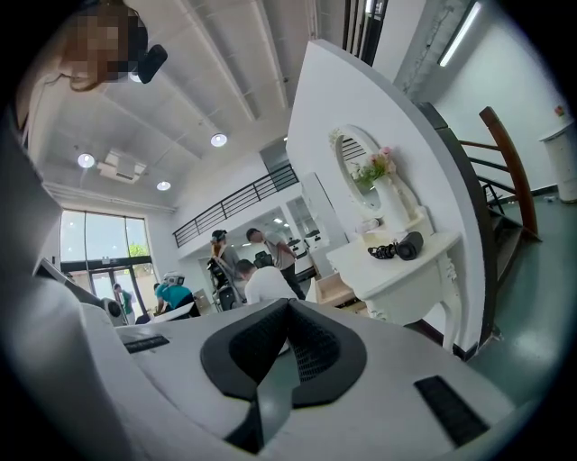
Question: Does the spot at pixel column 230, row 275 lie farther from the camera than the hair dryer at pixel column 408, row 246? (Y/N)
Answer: Y

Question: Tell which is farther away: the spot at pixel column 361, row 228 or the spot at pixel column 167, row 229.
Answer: The spot at pixel column 167, row 229 is farther.

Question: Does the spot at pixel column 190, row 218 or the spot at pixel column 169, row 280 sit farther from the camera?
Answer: The spot at pixel column 190, row 218, I'd say.

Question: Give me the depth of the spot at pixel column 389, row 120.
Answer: The spot at pixel column 389, row 120 sits about 0.40 m away.

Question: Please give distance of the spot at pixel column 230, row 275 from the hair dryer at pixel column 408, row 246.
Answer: That's roughly 1.77 m.

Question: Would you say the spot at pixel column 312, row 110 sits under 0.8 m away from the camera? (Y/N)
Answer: N

